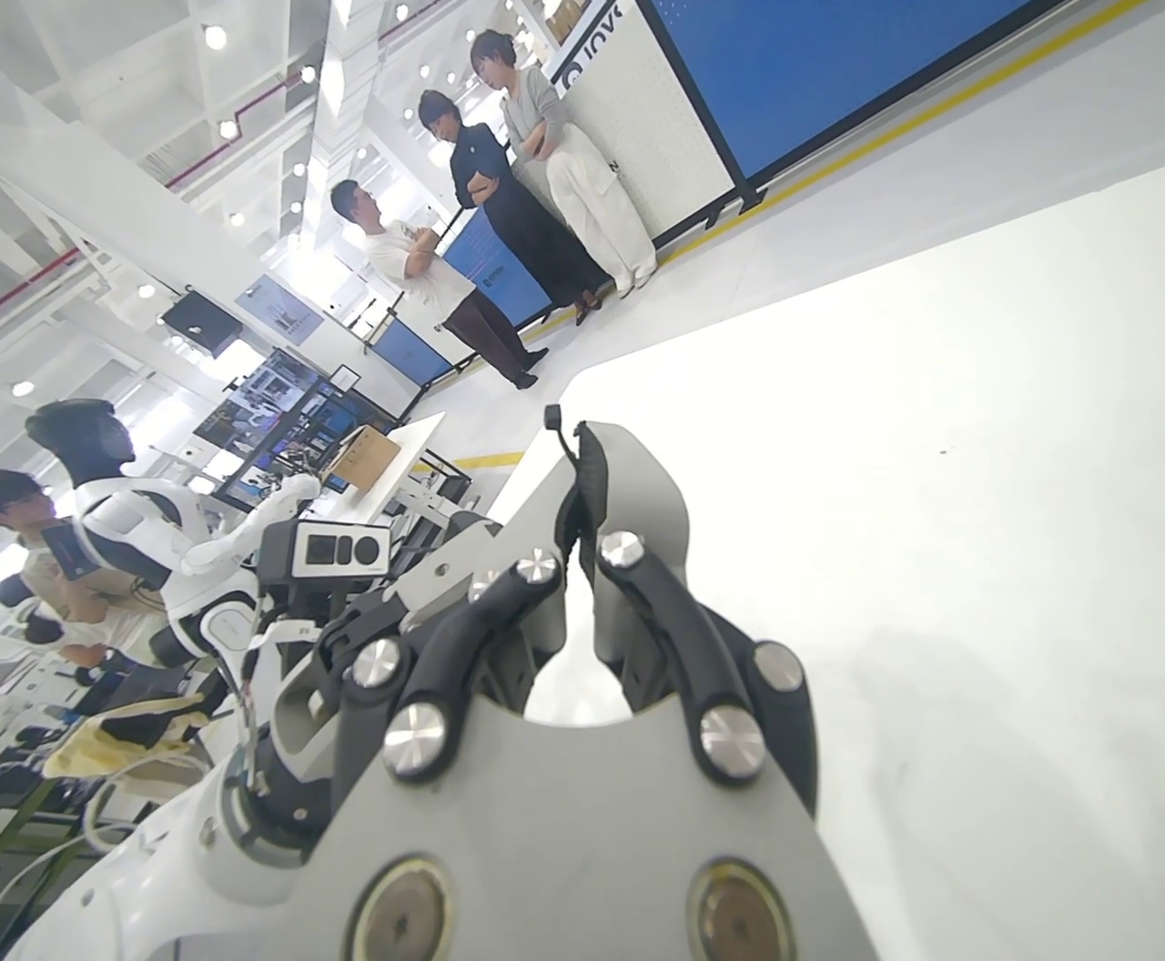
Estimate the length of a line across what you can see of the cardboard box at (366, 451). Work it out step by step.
True span ≈ 22.3 cm
Edge pixels: (345, 481), (380, 433)
Apparent span = √((380 − 345)² + (481 − 433)²) = 59 px
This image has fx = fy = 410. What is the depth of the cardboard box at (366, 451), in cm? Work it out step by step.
Distance from the camera = focal length × true span / apparent span = 410 × 22.3 / 59 = 155.0 cm
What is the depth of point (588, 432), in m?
0.121
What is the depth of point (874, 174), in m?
1.662
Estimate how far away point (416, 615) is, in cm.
16.8
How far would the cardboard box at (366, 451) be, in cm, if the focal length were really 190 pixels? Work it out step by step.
Distance from the camera = focal length × true span / apparent span = 190 × 22.3 / 59 = 71.8 cm
